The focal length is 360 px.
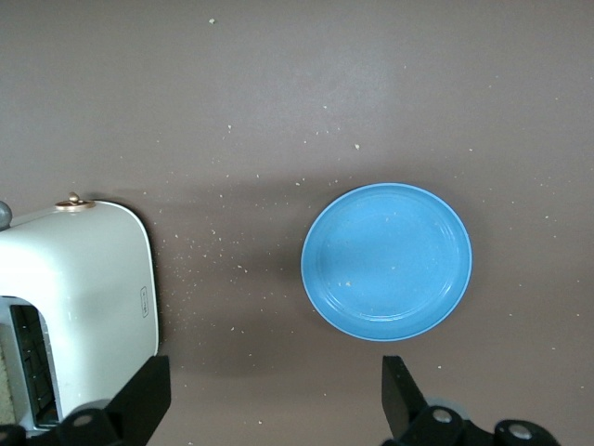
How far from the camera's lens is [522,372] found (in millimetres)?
478

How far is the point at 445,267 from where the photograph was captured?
432 mm

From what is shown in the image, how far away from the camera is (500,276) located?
44.6 centimetres

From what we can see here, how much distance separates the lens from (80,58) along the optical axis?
40.7cm

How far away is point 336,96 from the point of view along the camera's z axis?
0.40 meters

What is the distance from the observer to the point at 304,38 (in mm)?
390

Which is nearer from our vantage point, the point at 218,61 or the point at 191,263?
the point at 218,61

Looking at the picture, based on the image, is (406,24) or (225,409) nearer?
(406,24)

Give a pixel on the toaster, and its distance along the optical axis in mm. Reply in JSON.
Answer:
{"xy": [80, 297], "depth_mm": 319}

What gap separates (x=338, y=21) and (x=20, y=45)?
0.36 m

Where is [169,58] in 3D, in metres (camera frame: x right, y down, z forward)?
(-0.147, -0.190, 0.402)

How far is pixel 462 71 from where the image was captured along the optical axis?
0.39 meters

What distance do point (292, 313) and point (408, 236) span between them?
0.586ft

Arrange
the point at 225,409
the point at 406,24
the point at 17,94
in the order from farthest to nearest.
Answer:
1. the point at 225,409
2. the point at 17,94
3. the point at 406,24

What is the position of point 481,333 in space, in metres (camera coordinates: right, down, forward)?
(0.237, 0.139, 0.467)

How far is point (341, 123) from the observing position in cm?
41.0

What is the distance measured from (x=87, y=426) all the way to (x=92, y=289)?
10.54 inches

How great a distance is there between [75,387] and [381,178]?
0.38 m
